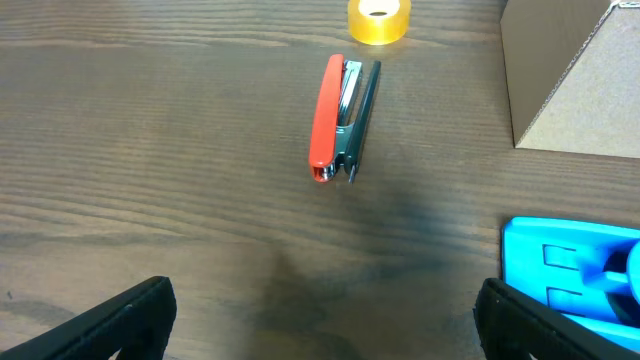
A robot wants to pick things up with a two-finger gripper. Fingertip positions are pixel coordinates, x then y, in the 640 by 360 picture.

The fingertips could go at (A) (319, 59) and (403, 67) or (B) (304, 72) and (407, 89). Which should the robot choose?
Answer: B

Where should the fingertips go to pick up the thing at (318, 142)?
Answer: [[306, 110], [384, 120]]

